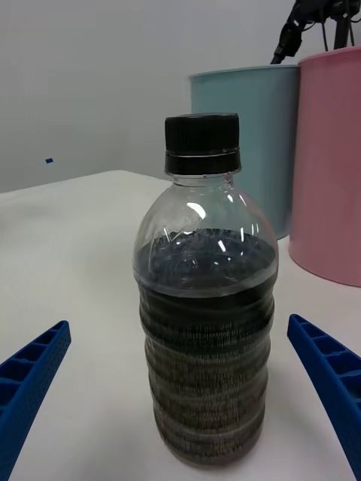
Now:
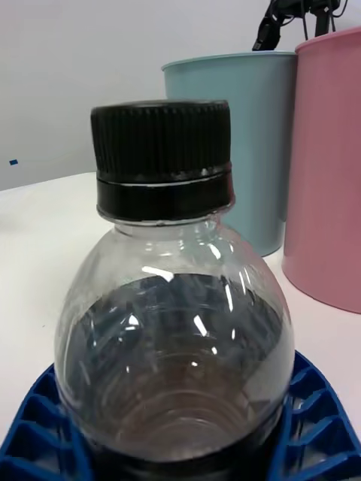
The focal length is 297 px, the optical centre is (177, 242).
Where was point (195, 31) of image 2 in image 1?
[220, 35]
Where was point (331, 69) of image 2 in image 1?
[324, 81]
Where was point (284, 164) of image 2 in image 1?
[292, 161]
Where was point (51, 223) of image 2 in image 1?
[87, 213]
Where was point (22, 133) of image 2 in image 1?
[57, 134]
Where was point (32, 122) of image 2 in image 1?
[66, 124]
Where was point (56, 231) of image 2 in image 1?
[91, 219]
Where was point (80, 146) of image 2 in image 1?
[109, 147]
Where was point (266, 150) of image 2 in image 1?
[275, 148]
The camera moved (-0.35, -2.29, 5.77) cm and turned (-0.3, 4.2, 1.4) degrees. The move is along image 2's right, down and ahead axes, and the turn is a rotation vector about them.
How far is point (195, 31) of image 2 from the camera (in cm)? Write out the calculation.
Same point in image 1: (220, 35)
Lens distortion: too large to triangulate
Estimated depth: about 162.8 cm
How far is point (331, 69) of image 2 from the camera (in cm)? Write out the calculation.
Same point in image 1: (324, 81)
Lens distortion: too large to triangulate
Estimated depth: about 21.2 cm
